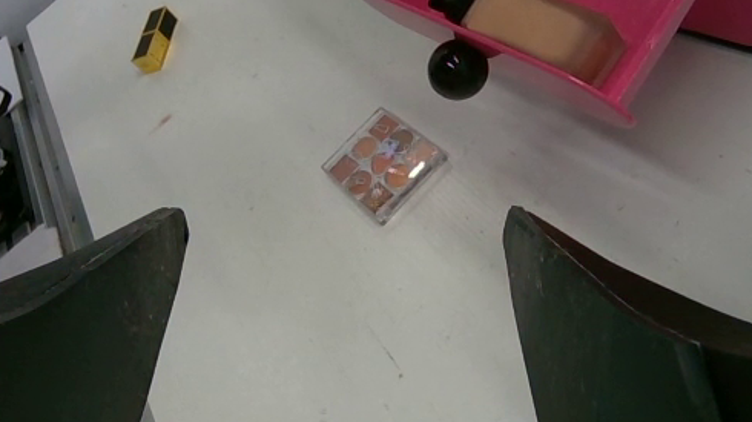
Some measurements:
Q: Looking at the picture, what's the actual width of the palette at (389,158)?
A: About 6.7 cm
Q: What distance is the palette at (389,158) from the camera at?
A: About 43.0 cm
